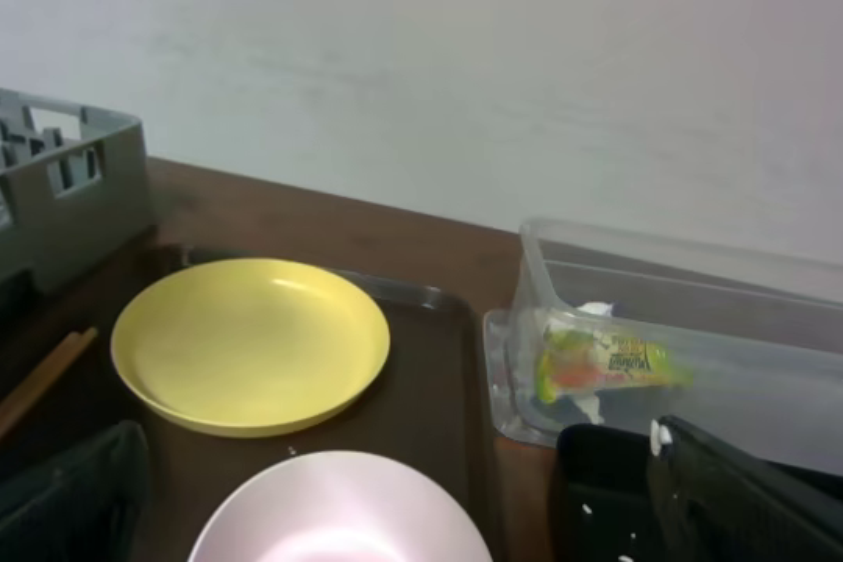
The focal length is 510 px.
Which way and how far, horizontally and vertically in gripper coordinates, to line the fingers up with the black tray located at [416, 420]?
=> 16 mm to the right, 147 mm down.
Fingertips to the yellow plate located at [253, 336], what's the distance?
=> 294 mm.
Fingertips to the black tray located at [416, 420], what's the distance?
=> 238 mm.
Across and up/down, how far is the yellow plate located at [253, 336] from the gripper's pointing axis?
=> 101 mm to the left, 122 mm down.
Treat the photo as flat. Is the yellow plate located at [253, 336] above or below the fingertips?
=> Above.
